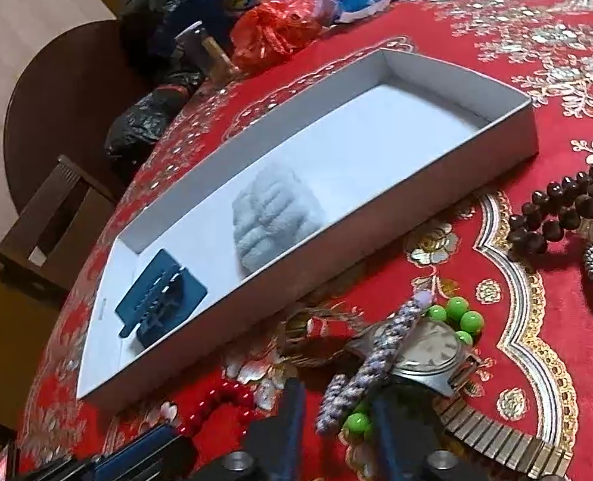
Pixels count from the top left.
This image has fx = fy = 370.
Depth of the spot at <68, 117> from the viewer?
1109 millimetres
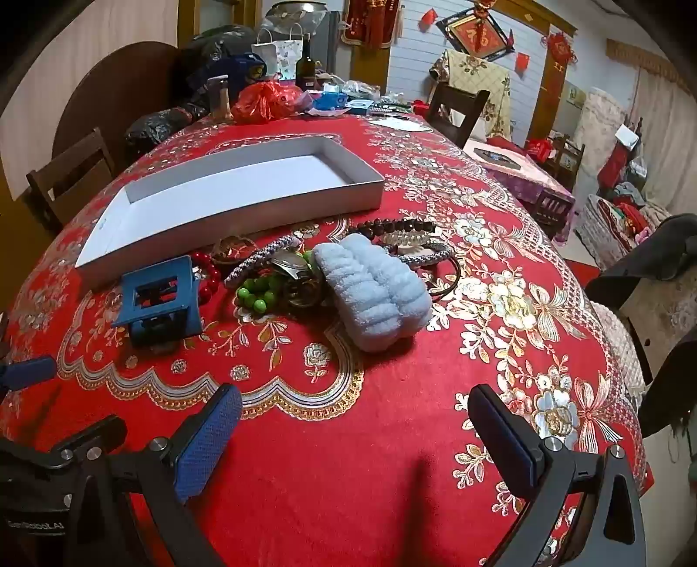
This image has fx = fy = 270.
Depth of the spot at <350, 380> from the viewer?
154 millimetres
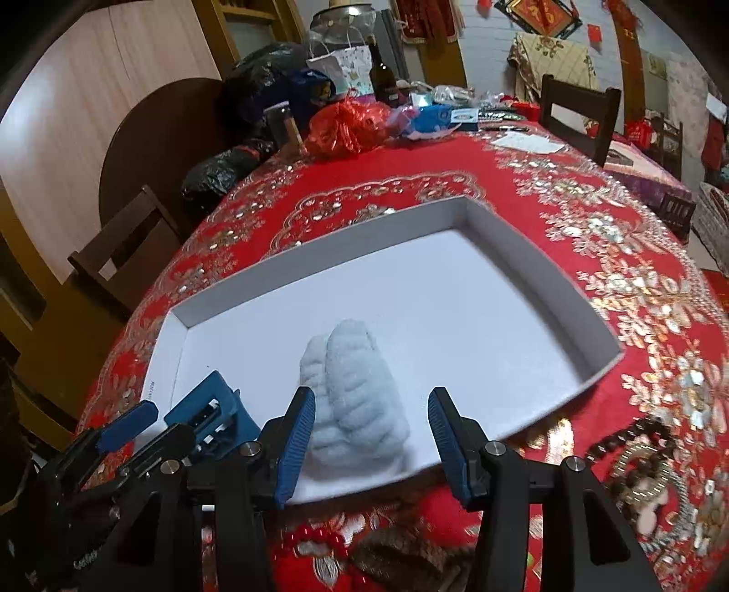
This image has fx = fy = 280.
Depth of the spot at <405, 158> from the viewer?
460 millimetres
